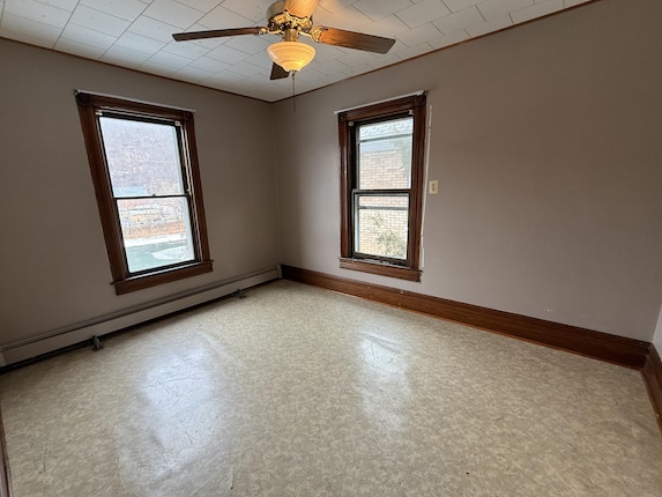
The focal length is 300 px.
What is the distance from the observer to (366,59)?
9.13 feet

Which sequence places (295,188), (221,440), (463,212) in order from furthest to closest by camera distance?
(295,188), (463,212), (221,440)

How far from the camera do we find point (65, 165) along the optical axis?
244 cm

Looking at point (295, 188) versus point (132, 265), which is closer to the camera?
point (132, 265)

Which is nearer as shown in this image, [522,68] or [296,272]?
[522,68]

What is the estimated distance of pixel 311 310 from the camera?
3350 millimetres

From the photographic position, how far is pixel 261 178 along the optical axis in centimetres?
407

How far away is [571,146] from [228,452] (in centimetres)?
302

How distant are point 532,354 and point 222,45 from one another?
3.48m

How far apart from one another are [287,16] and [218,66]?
1.56 metres

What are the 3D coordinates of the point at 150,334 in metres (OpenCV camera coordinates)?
(-1.76, 0.84, 2.81)

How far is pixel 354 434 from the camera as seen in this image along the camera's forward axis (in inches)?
64.6

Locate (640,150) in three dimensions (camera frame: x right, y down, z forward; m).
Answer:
(2.03, -0.64, 2.02)

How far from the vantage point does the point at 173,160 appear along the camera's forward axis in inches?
127

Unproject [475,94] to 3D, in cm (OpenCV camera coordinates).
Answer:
(122, -130, 257)

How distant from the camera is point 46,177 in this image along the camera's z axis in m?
2.36

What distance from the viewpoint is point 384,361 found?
2334 mm

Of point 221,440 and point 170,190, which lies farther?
point 170,190

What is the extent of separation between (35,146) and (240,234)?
207cm

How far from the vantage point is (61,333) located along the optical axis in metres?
2.46

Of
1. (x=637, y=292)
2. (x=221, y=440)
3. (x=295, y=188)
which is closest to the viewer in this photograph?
(x=221, y=440)

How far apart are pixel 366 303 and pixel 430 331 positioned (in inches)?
34.9

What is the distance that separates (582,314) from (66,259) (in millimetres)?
4279
